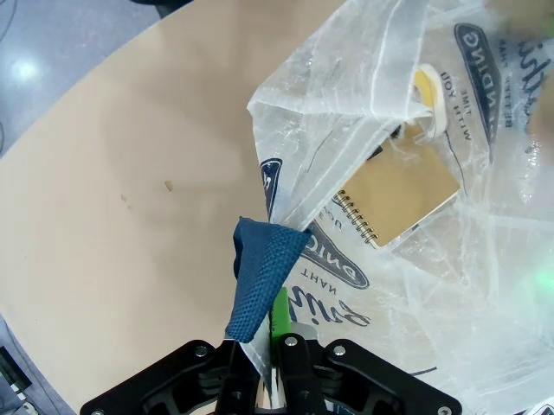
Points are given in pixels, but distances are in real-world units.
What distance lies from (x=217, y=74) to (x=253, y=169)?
0.120 meters

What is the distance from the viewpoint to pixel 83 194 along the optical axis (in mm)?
340

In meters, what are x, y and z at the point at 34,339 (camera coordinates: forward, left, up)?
(0.347, 0.371, -0.195)

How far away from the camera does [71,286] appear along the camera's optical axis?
0.346 metres

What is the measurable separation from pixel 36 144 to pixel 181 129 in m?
0.216

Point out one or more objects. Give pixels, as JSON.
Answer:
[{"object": "brown spiral notebook", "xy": [401, 194]}, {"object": "tape roll", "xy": [428, 90]}]

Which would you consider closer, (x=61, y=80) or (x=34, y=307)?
(x=34, y=307)

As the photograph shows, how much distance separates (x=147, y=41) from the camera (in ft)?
1.080

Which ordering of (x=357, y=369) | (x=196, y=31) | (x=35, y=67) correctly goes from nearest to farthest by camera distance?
1. (x=357, y=369)
2. (x=196, y=31)
3. (x=35, y=67)

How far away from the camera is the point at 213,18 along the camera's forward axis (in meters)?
0.331

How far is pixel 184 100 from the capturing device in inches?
13.33

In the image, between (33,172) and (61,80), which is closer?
(33,172)

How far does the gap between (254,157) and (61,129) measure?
0.852ft

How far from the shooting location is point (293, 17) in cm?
33.4

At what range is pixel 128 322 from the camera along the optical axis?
1.161ft

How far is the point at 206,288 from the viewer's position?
0.355m

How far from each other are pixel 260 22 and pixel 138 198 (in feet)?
0.847

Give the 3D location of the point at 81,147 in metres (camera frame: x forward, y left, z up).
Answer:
(0.335, 0.244, 0.081)
